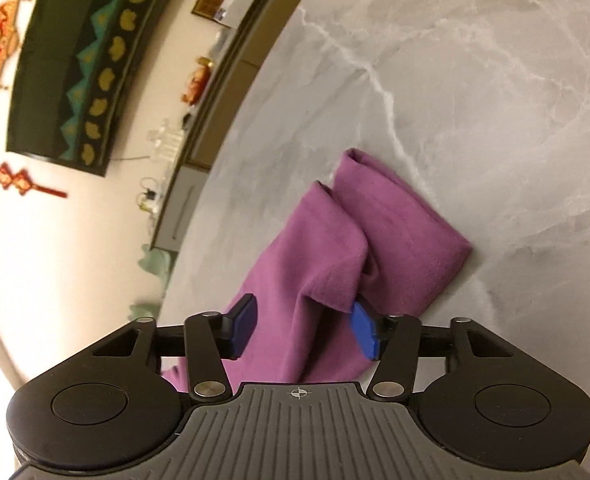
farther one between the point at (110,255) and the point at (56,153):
the point at (110,255)
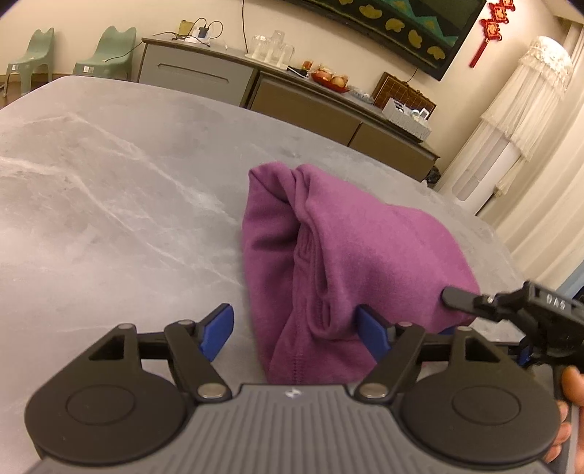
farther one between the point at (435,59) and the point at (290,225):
the point at (435,59)
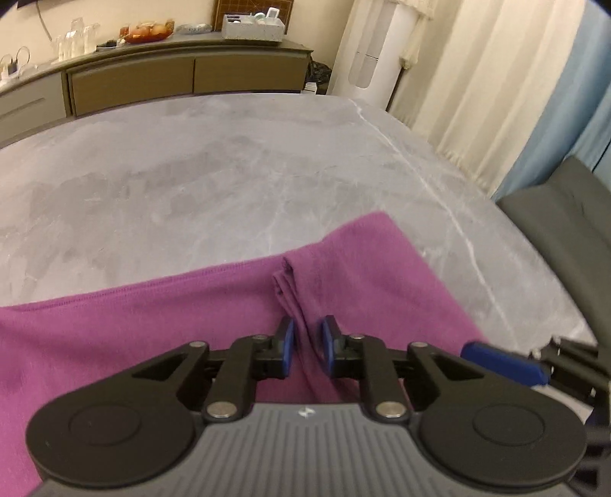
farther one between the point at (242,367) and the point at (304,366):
the point at (304,366)
